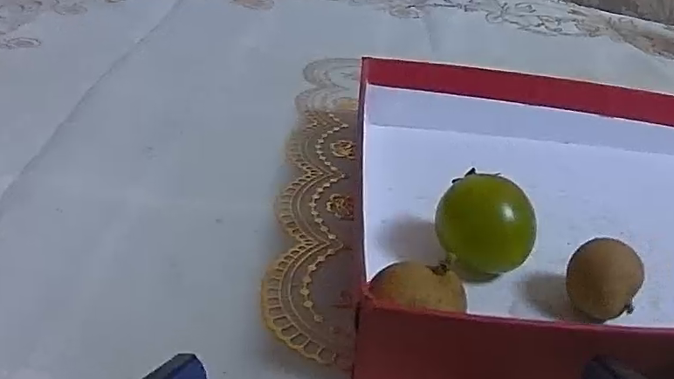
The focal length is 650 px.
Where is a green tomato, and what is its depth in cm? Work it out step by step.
Location: (484, 217)
Opposite edges: (439, 201), (532, 244)
Size in the image = sqrt((532 - 439)^2 + (244 - 201)^2) = 102 px
Real size: about 3.5 cm
Depth = focal length * real size / size in the image = 650 * 3.5 / 102 = 22.3 cm
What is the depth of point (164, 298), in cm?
19.6
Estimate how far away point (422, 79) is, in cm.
31.7
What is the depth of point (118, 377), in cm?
16.4
